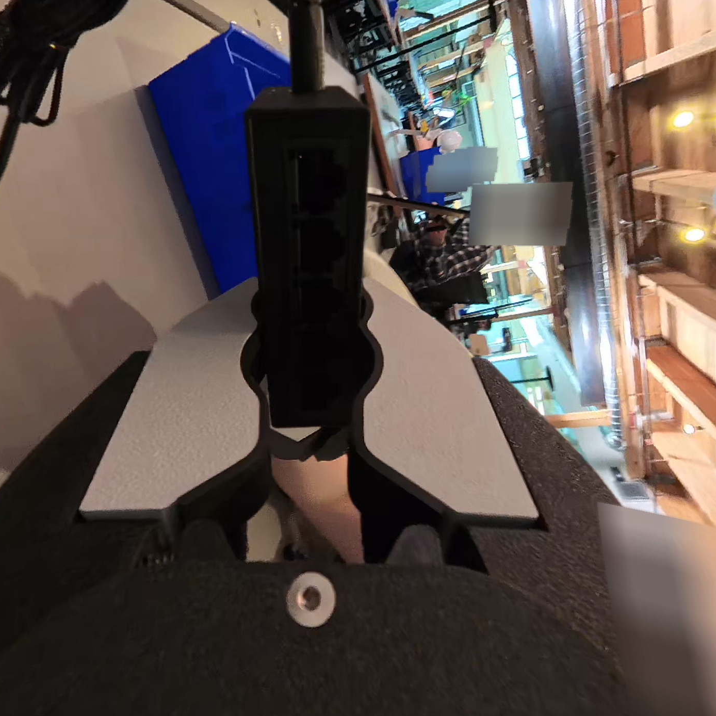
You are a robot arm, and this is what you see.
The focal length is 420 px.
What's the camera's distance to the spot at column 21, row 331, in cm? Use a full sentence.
Measured from the camera, the spot at column 21, row 331 is 21.6cm away.

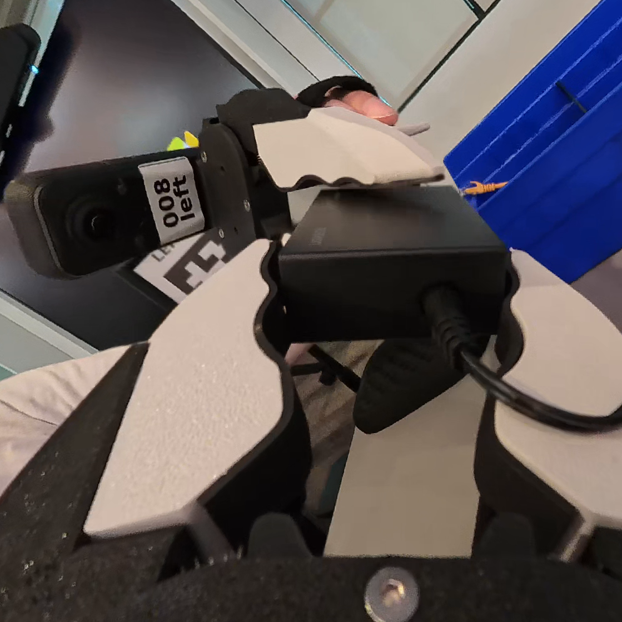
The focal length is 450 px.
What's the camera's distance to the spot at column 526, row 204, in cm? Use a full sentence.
Measured from the camera, the spot at column 526, row 204 is 28.1cm away.

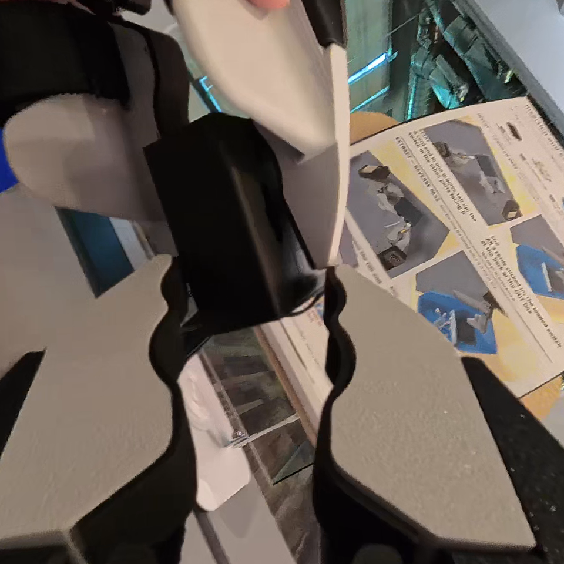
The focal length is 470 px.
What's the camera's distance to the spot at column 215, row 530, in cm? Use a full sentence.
Measured from the camera, the spot at column 215, row 530 is 41.3cm away.

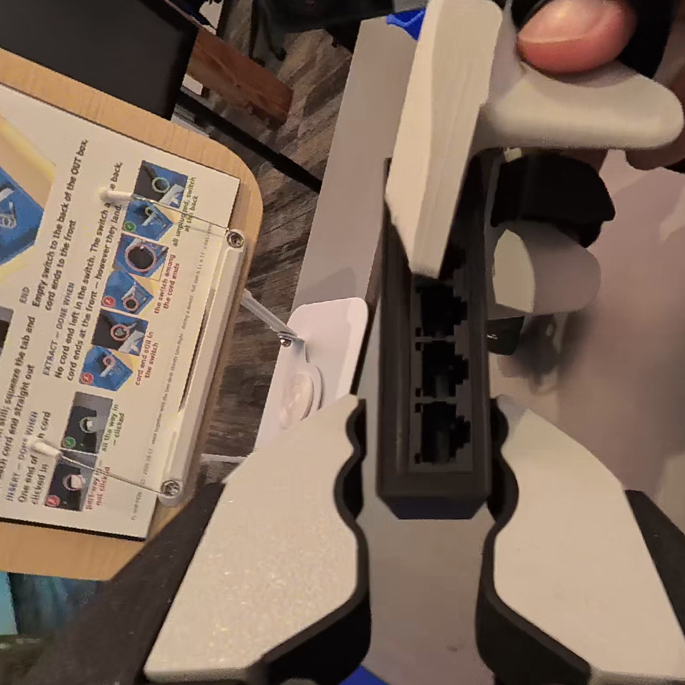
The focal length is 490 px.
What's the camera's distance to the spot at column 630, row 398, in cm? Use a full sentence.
Measured from the camera, the spot at column 630, row 398 is 24.3cm away.

